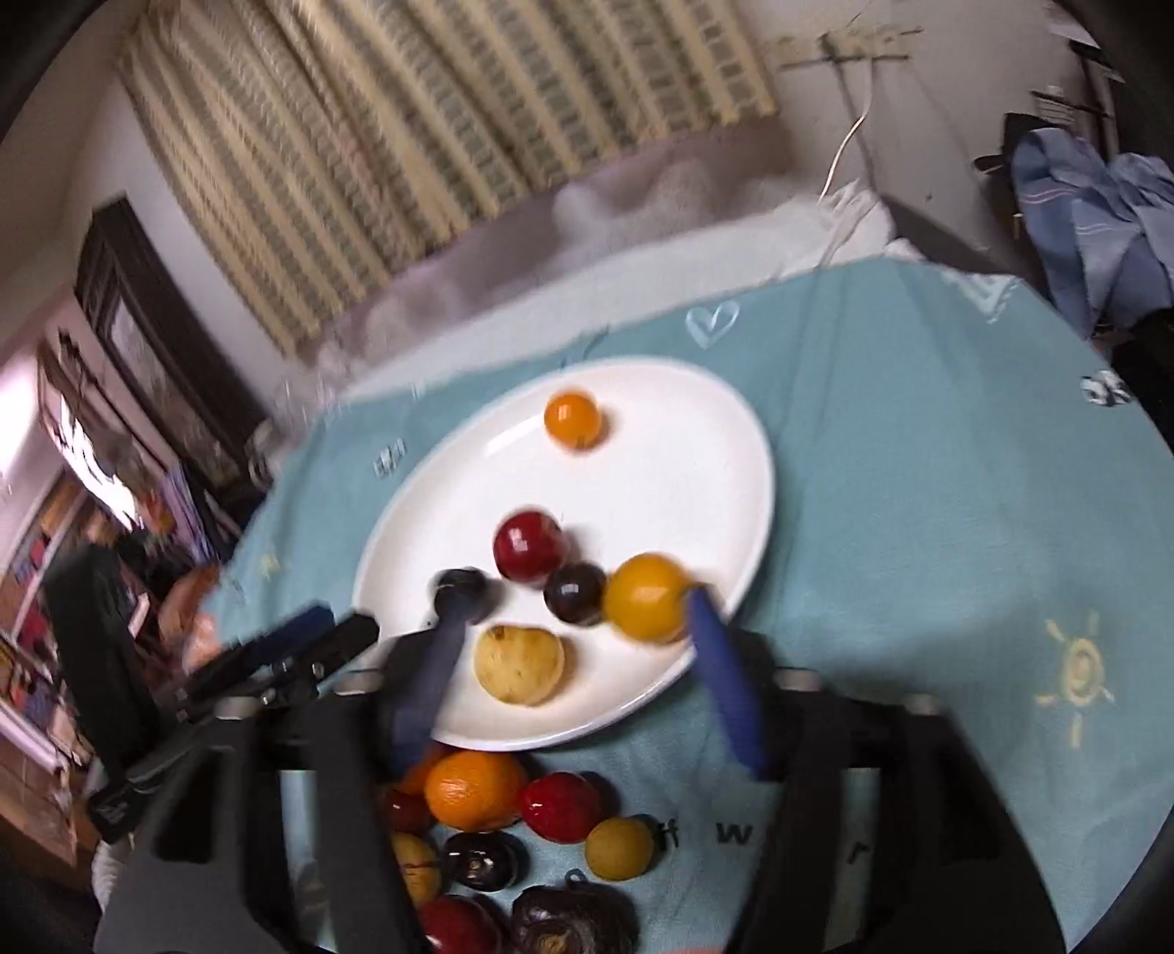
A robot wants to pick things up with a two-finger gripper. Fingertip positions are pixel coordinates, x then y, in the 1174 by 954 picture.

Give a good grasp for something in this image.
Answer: [[462, 683], [623, 660]]

